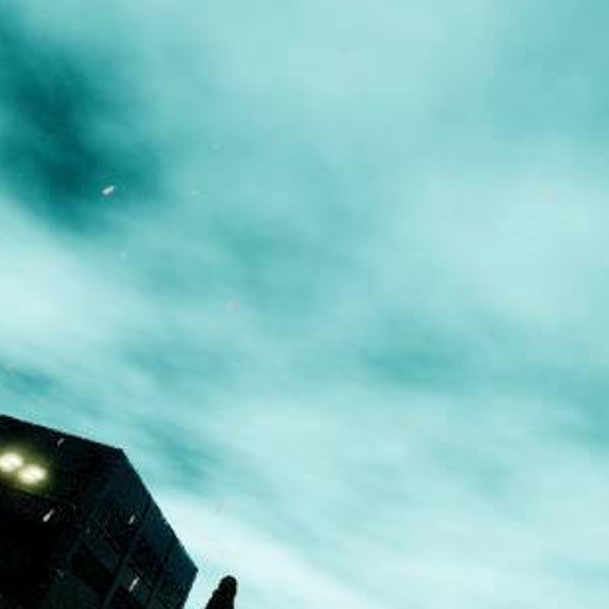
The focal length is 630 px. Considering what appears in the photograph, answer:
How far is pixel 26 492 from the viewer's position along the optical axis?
4170cm

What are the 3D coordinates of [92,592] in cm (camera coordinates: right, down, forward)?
(-1389, 1850, 4356)

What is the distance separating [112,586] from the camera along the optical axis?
4570 cm

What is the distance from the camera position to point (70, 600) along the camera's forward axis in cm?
4107

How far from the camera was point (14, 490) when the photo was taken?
137 ft

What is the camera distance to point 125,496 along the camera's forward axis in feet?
148

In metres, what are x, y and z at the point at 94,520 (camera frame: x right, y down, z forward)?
(-13.34, 13.46, 41.75)

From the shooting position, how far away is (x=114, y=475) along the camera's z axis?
4250 centimetres

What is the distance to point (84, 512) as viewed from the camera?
133 ft

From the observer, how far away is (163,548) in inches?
2113

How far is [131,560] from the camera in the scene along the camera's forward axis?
48.7m
